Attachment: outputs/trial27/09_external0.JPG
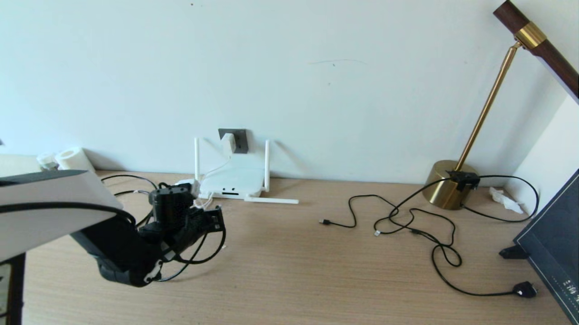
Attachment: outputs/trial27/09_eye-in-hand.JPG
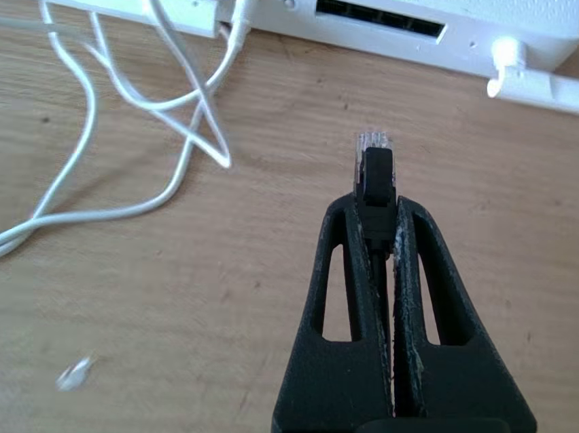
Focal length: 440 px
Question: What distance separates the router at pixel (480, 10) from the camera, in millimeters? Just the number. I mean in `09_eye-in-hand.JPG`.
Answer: 178

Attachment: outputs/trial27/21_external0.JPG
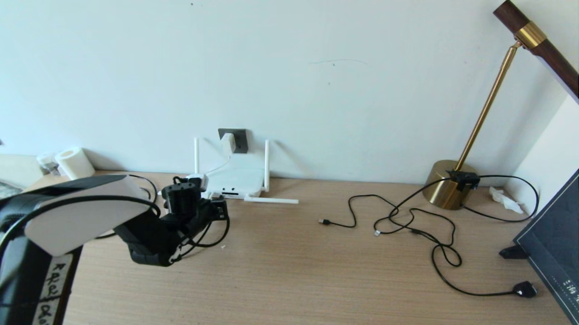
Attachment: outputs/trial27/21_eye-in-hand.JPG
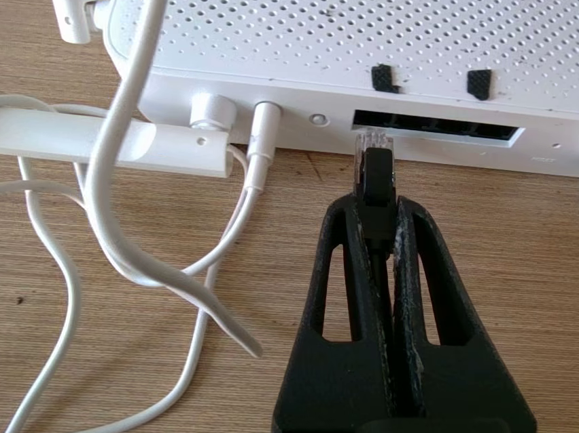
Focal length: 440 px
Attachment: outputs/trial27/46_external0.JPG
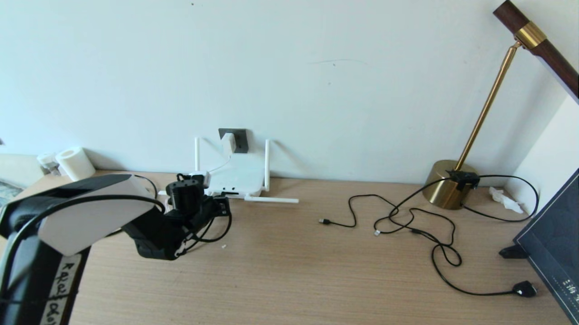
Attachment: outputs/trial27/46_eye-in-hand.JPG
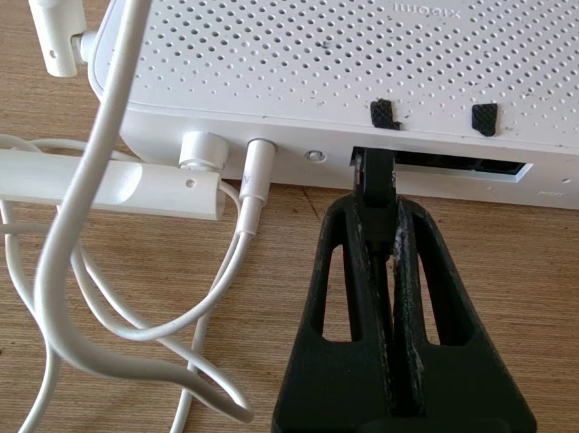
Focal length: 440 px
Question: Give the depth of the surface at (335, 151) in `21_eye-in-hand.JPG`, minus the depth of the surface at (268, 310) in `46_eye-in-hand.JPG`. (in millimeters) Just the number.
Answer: 23

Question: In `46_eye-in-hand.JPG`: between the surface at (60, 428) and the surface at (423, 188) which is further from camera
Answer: surface at (423, 188)

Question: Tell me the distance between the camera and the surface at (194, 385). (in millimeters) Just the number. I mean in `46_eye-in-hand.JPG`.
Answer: 79

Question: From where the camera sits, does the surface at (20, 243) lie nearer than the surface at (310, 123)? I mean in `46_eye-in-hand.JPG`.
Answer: No.

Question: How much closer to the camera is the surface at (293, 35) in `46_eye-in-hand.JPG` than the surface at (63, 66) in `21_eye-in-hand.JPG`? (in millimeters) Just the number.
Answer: 45

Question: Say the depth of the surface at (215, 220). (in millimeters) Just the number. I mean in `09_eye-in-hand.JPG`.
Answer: 179

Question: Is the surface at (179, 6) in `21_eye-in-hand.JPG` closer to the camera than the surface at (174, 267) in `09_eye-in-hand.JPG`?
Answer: Yes.

